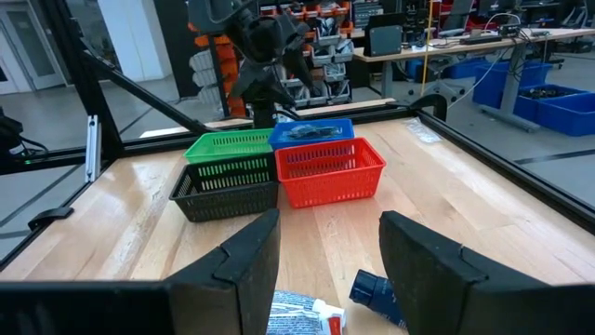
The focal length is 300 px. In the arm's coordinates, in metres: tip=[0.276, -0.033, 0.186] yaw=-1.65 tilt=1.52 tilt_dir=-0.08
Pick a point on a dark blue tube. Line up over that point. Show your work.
Dark blue tube: at (373, 294)
Going straight down, the gripper lands: below the image
Offset right in the image ≈ 0.037 m
Offset up in the image ≈ 0.103 m
Image right, in the arm's axes = (cos(yaw), sin(yaw)) = (cos(-1.65), sin(-1.65)) = (-0.079, -0.997)
Image up, in the arm's axes = (-sin(yaw), cos(yaw)) = (0.997, -0.079)
Move = offset right × image right + offset up × image up = 0.037 × (-0.079, -0.997) + 0.103 × (0.997, -0.079) = (0.100, -0.045) m
New position = tip + move = (0.276, -0.033) + (0.100, -0.045) = (0.376, -0.078) m
Distance to move = √(0.100² + (-0.045)²) = 0.110 m
Lined up to begin with (within 0.02 m)? 0.110 ≥ 0.02, so no
